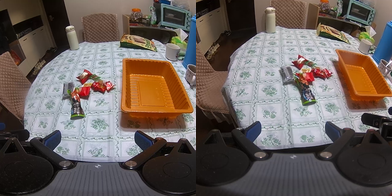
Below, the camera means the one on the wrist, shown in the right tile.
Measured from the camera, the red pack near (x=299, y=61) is 44 cm away.
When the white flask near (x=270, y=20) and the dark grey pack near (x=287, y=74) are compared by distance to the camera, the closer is the dark grey pack.
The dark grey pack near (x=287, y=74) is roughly 4 cm across.
